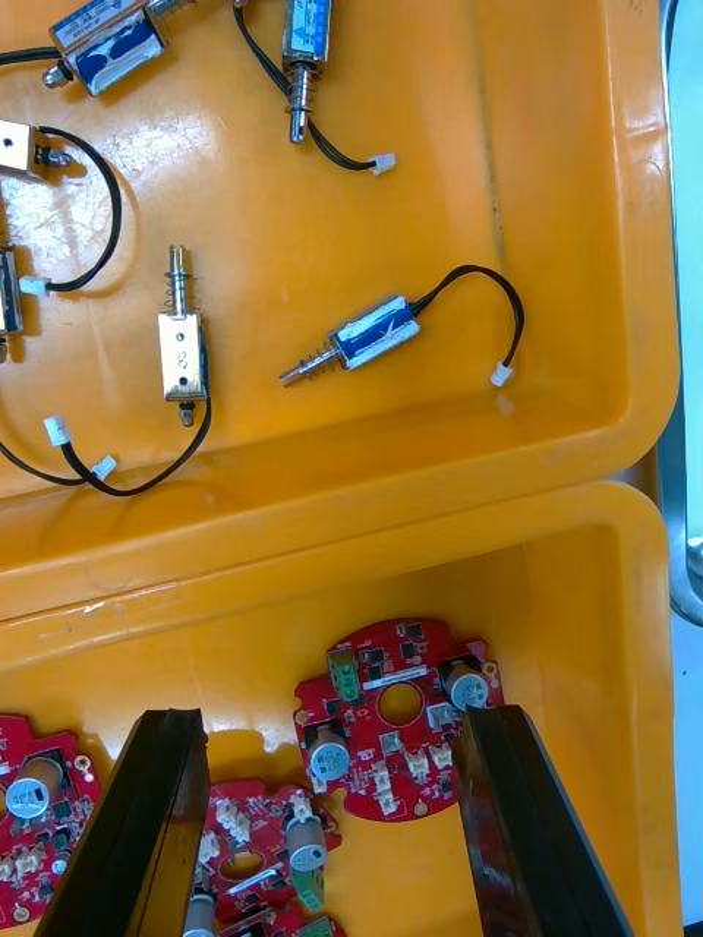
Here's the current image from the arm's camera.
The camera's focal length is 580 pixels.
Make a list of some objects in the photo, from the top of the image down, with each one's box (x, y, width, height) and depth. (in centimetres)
1. yellow plastic tray: [0, 0, 678, 618]; 18.5 cm
2. small metal solenoid: [283, 0, 49, 145]; 17.4 cm
3. small metal solenoid: [44, 0, 151, 97]; 16.9 cm
4. small metal solenoid: [158, 246, 50, 182]; 19.7 cm
5. small metal solenoid: [280, 296, 140, 91]; 20.3 cm
6. yellow plastic tray: [0, 483, 681, 454]; 22.3 cm
7. red circuit board: [294, 618, 210, 205]; 24.8 cm
8. red circuit board: [0, 714, 100, 214]; 23.1 cm
9. red circuit board: [201, 779, 140, 145]; 26.3 cm
10. red circuit board: [218, 902, 128, 35]; 26.9 cm

